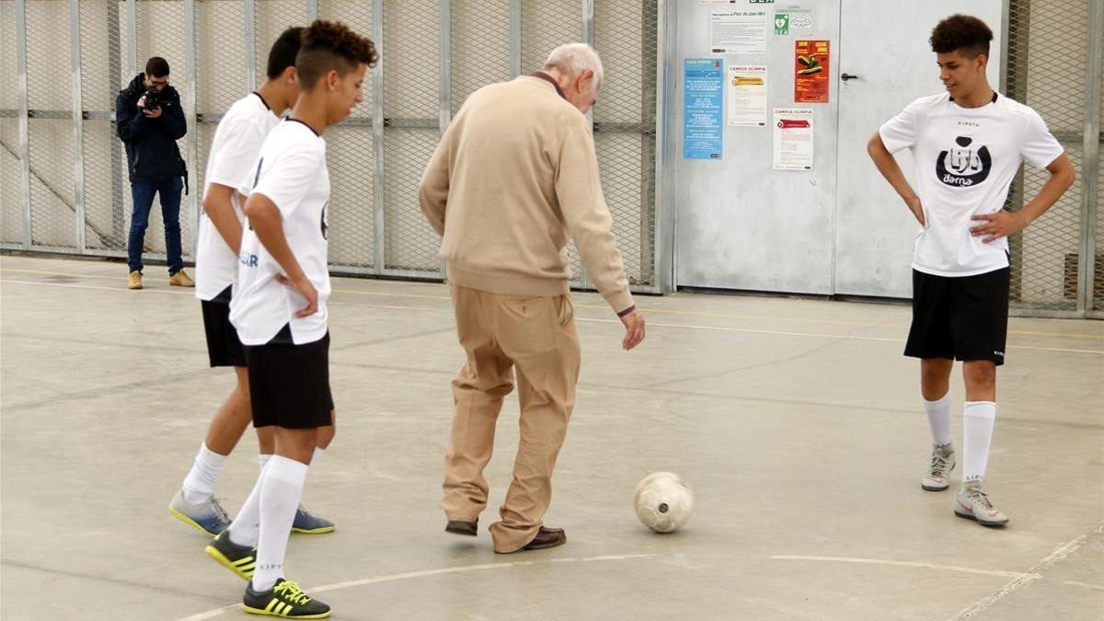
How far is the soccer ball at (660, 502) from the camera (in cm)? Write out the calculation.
Edges: (662, 471), (662, 534)
Real size ≈ 24.1 cm
Size in the image = 534 − 471 = 63 px
Focal length ≈ 1530 px
Distance from the camera = focal length × real size / size in the image = 1530 × 24.1 / 63 = 585.3 cm
